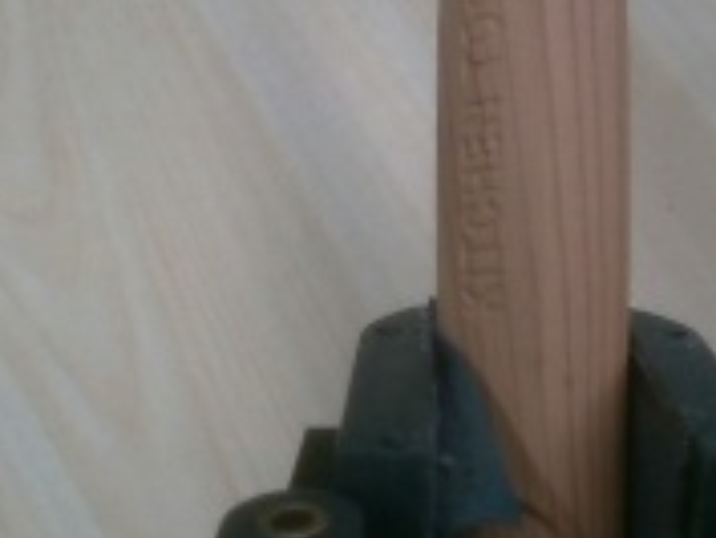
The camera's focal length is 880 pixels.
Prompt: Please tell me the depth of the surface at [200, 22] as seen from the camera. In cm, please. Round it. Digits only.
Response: 19

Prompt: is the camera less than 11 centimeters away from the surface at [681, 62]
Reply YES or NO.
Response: NO

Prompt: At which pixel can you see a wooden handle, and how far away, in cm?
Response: [535, 220], 9 centimeters

